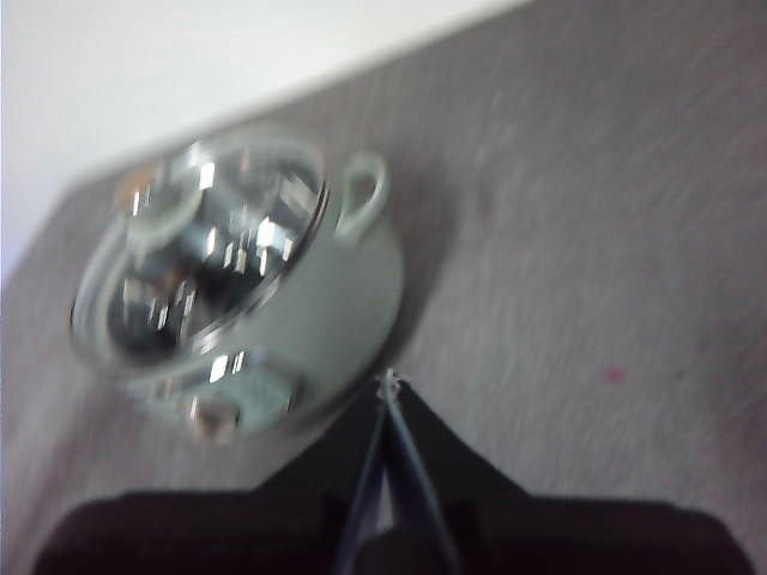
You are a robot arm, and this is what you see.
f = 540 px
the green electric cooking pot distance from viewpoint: 19.1 in
